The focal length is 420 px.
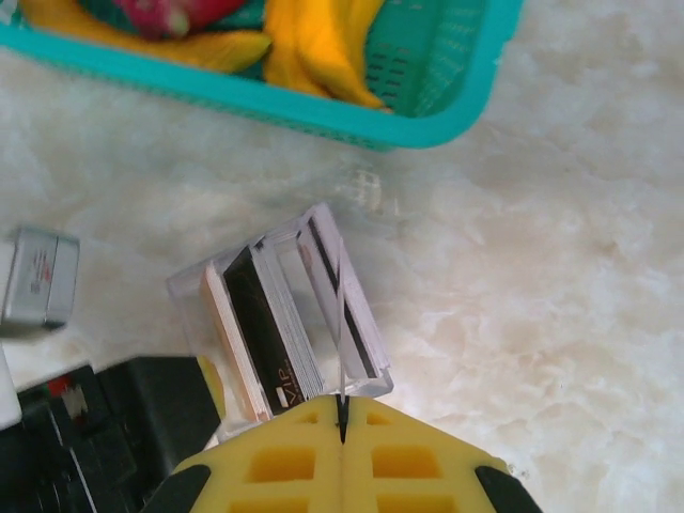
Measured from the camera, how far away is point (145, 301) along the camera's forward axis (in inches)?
11.33

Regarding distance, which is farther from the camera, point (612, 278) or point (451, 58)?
point (612, 278)

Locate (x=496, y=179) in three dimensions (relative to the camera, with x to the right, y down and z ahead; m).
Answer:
(0.104, -0.056, 0.284)

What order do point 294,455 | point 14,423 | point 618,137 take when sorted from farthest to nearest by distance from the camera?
1. point 618,137
2. point 14,423
3. point 294,455

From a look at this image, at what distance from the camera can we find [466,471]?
0.061 m

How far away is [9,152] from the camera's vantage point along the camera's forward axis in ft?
1.022

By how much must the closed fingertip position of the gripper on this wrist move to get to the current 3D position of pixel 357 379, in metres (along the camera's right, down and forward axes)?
(0.007, 0.025, 0.120)

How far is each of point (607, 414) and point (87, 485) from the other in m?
0.278

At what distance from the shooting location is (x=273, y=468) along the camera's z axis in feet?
0.236

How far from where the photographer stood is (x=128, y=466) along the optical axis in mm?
154

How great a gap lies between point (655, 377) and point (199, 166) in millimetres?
331

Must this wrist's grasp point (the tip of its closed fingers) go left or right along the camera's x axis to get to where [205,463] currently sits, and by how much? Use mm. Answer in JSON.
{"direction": "left", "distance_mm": 22}

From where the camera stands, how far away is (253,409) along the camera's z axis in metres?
0.219

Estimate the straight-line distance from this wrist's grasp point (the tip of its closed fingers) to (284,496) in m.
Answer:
0.037

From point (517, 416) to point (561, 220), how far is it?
130 mm

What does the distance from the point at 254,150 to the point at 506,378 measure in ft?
0.749

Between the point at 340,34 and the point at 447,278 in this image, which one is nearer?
the point at 340,34

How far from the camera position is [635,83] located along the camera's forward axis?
0.286 metres

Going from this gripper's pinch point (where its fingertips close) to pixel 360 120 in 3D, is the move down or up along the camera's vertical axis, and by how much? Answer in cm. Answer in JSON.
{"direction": "up", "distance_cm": 9.7}

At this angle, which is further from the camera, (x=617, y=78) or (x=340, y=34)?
(x=617, y=78)

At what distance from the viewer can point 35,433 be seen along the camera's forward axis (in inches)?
5.88

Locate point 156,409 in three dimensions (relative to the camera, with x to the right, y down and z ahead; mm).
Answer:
(-81, 64, 181)

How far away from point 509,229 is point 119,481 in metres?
0.251

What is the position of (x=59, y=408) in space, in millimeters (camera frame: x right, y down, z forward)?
(-100, 52, 147)

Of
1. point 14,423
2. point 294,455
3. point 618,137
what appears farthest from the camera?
point 618,137

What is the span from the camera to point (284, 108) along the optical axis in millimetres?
188

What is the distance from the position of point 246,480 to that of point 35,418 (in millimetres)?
128
